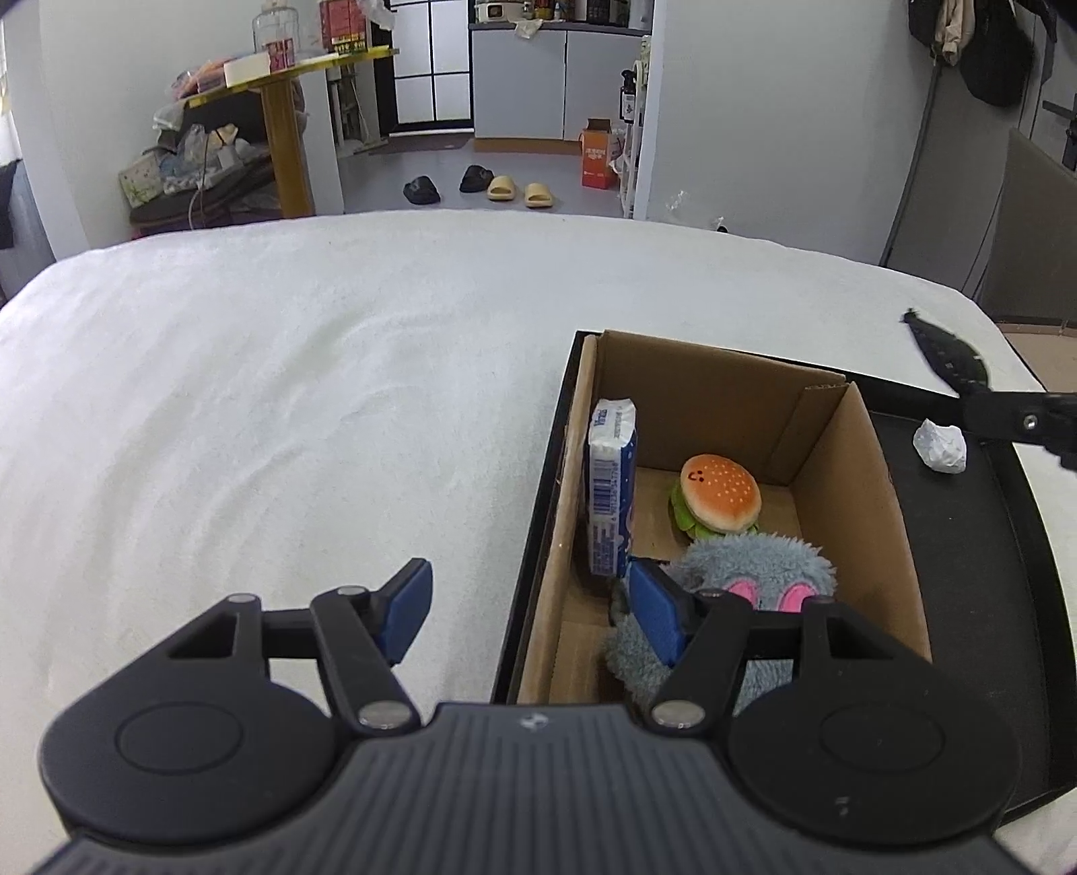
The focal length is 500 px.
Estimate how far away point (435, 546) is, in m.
0.290
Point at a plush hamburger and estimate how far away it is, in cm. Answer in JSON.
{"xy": [715, 497], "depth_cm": 25.5}
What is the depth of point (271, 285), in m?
0.525
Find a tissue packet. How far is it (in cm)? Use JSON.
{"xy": [611, 435], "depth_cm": 21.3}
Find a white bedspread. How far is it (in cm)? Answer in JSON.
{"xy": [282, 411], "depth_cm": 37.3}
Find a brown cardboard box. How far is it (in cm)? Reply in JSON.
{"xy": [798, 427], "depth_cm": 26.9}
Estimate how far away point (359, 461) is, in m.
0.337
